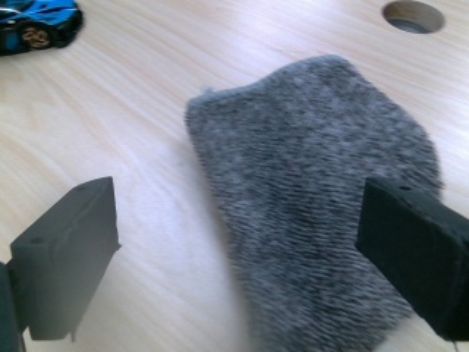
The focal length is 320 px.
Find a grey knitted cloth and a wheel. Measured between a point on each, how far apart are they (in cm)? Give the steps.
Grey knitted cloth: at (304, 132), depth ≈ 16.4 cm
Wheel: at (34, 33), depth ≈ 24.2 cm
Difference across the image ≈ 20.2 cm
Depth difference = 24.2 - 16.4 = 7.8 cm
Distance = √(difference across the image² + depth difference²) = √(20.2² + 7.8²) = 21.7 cm
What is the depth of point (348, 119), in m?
0.168
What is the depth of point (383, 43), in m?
0.247
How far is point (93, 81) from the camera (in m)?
0.230
